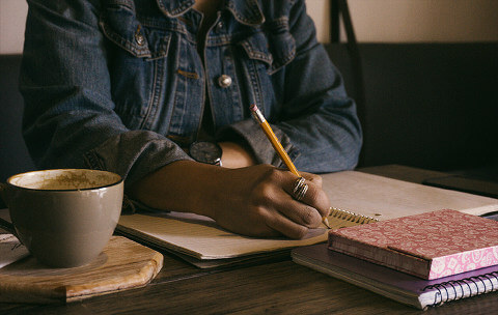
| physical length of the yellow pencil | 15 centimeters |
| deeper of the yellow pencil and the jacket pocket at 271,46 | the jacket pocket |
